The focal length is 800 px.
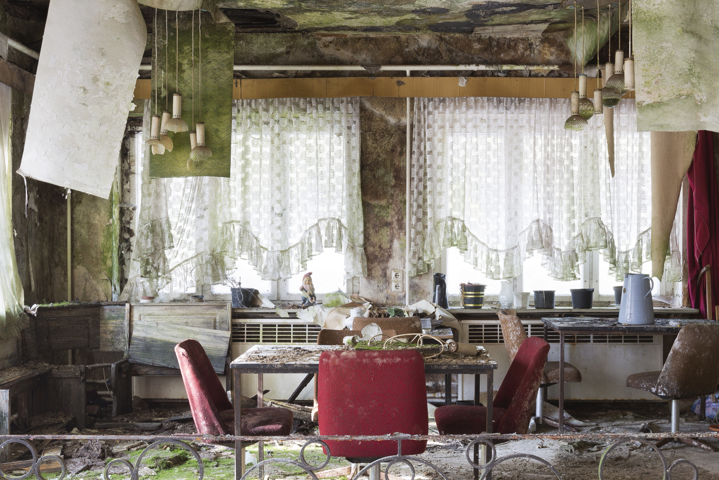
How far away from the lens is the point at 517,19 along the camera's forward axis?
6.71 m

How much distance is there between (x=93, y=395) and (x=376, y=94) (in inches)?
140

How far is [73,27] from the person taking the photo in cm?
435

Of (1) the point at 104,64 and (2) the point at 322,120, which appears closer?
(1) the point at 104,64

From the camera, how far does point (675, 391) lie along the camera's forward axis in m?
5.30

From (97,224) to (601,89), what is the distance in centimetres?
443

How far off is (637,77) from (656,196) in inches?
45.0

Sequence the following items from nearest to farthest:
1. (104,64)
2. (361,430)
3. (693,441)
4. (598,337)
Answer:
(361,430)
(104,64)
(693,441)
(598,337)

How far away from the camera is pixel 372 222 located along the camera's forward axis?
7179mm

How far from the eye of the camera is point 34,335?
640cm

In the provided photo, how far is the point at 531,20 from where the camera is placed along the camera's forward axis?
675 centimetres

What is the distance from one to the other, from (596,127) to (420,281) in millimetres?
2040

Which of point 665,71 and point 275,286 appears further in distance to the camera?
point 275,286

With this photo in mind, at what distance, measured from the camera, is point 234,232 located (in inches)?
278

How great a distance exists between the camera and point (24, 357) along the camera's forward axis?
20.6ft

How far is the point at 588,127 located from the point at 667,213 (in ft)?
7.31

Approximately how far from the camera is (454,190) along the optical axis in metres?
7.04

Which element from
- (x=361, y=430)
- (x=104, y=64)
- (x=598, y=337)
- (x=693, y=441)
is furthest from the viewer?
(x=598, y=337)

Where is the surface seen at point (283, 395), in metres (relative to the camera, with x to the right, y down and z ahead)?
(-0.64, 1.33, 6.89)

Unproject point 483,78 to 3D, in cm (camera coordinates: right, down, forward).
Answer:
(110, -142, 712)

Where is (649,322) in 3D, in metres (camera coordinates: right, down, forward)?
(2.22, 0.63, 6.04)

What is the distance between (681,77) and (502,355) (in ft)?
11.5

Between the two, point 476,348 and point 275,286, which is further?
point 275,286
